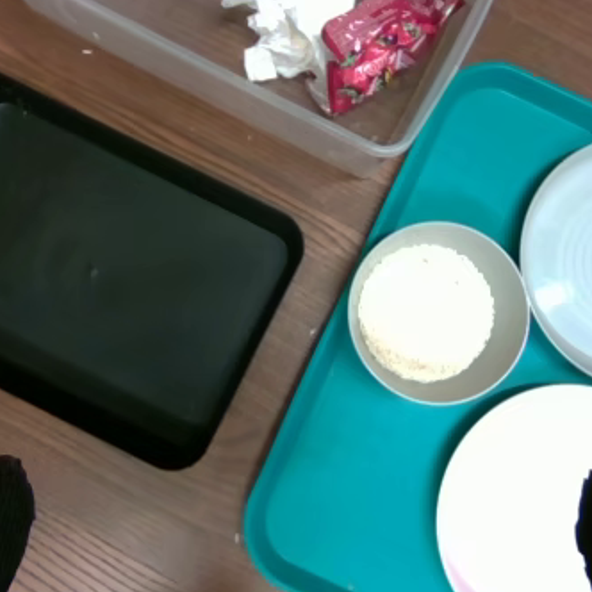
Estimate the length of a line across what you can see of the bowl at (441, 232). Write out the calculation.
Real size ≈ 12.3 cm
Edges: (438, 222), (438, 403)
Size in pixels = 403 - 222 = 181 px
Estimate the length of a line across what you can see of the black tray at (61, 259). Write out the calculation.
Real size ≈ 19.7 cm
Edges: (7, 389), (131, 142)
Size in pixels = sqrt((131 - 7)^2 + (389 - 142)^2) = 276 px
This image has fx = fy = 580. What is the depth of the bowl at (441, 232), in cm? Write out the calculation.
Distance = focal length * real size / size in pixels = 580 * 12.3 / 181 = 39.4 cm
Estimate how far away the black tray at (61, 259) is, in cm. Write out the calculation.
Distance = focal length * real size / size in pixels = 580 * 19.7 / 276 = 41.4 cm
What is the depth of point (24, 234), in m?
0.42
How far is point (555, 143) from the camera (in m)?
0.44
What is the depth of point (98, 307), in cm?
41.7
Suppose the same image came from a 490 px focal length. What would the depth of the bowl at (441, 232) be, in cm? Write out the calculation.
Distance = focal length * real size / size in pixels = 490 * 12.3 / 181 = 33.3 cm
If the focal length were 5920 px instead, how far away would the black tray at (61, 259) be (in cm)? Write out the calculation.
Distance = focal length * real size / size in pixels = 5920 * 19.7 / 276 = 422.6 cm
